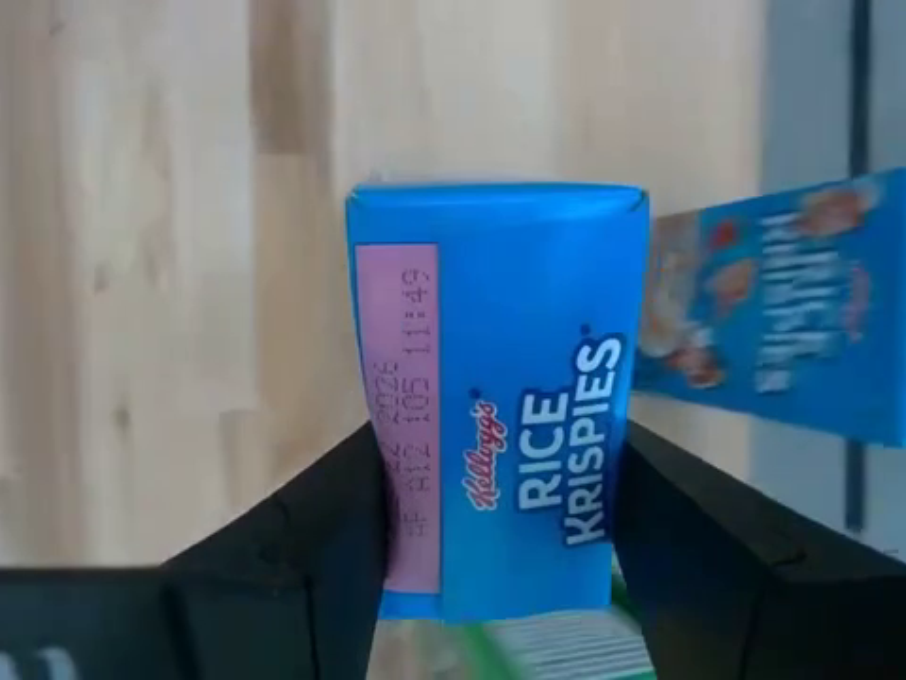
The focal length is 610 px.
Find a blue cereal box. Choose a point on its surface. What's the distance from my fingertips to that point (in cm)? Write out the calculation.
Where the fingertips would meet: pixel (497, 448), depth ≈ 10.9 cm
Blue cereal box: pixel (831, 320), depth ≈ 17.2 cm
Ahead = object depth - fingertip depth = 17.2 - 10.9 = 6.3 cm
Right of the fingertips ≈ 10.1 cm
Down from the fingertips ≈ -2.5 cm
Distance = sqrt(ahead^2 + right^2 + down^2) = sqrt(6.3^2 + 10.1^2 + (-2.5)^2) = 12.2 cm
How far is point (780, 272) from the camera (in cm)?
18.8
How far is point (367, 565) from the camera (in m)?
0.086
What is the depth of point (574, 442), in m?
0.091
